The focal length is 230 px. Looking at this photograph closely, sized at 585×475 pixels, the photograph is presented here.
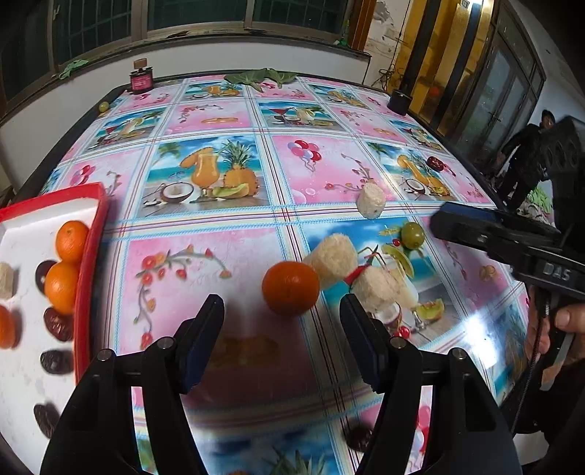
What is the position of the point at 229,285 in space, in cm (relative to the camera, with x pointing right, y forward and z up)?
(-3.6, 14.9, -3.1)

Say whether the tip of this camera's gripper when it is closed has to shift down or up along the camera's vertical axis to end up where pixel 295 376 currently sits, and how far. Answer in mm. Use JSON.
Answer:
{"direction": "down", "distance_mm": 48}

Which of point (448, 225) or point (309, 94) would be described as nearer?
point (448, 225)

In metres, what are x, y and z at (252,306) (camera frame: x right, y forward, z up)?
(-0.019, 0.142, -0.044)

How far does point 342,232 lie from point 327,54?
55.37 inches

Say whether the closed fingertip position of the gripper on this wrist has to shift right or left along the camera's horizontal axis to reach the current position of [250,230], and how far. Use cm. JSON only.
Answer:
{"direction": "left", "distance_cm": 2.5}

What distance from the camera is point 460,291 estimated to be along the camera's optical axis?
0.555 feet

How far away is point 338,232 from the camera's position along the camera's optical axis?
0.19m

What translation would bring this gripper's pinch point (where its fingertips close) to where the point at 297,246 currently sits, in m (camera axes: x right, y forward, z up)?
(0.013, 0.046, 0.029)

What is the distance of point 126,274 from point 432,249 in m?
0.28

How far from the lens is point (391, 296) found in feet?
0.44

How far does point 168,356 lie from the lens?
0.07 metres

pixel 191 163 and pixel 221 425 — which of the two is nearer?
pixel 221 425

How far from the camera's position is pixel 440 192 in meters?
0.27

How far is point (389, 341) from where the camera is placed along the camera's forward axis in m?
0.07

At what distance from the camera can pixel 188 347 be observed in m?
0.07

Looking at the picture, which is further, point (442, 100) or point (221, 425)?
point (442, 100)

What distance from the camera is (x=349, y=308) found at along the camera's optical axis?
0.10 m

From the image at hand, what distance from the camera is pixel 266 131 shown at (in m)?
0.28

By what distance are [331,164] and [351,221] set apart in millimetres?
88

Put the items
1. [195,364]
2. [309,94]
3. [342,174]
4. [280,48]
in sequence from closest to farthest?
[195,364] → [342,174] → [309,94] → [280,48]

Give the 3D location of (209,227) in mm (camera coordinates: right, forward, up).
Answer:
(-58, 175, 10)

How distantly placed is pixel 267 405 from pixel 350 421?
0.176ft

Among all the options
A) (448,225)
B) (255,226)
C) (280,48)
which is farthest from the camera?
(280,48)

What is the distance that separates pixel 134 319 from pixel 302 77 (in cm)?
64.5

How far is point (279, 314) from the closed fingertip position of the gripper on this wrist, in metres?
0.01

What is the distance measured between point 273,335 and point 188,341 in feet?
0.22
